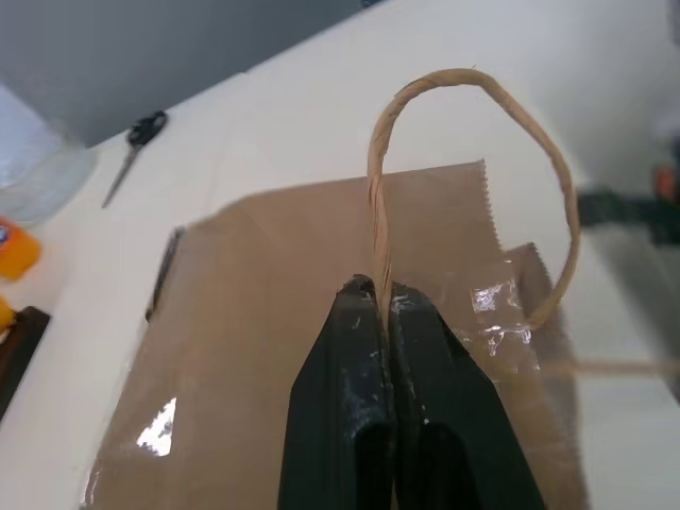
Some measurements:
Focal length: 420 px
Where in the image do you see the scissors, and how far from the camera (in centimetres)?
x=137, y=129, 55.7 centimeters
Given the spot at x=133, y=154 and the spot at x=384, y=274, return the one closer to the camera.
The spot at x=384, y=274.
